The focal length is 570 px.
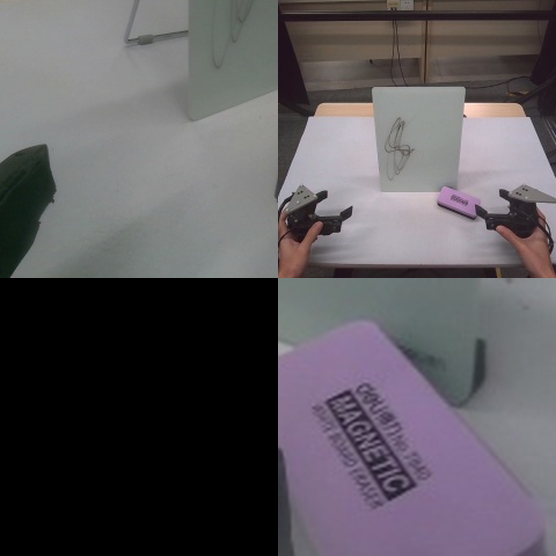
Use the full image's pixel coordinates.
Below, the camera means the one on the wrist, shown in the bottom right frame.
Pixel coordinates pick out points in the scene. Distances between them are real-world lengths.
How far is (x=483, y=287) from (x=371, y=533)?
14.5cm

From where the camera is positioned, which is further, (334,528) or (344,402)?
(344,402)

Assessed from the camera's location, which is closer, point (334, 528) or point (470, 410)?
point (334, 528)

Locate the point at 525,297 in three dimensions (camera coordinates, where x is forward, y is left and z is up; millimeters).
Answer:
(238, -46, 50)

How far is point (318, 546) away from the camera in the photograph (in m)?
0.140

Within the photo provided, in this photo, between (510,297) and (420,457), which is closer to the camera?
(420,457)

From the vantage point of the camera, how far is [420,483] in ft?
0.477

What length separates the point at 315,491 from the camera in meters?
0.152

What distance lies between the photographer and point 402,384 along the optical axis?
173mm

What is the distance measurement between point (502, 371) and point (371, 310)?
52 millimetres

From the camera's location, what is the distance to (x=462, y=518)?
136 mm

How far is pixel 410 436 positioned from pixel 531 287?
0.116 m

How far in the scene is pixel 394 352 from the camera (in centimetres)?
18.5

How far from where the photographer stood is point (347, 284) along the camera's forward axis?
0.214 m

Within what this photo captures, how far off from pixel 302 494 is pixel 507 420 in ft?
0.243

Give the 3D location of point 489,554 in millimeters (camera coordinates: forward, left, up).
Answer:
(127, -17, -31)

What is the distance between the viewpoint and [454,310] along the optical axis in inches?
7.37

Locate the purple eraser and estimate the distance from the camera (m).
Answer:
[400, 502], 0.143 m
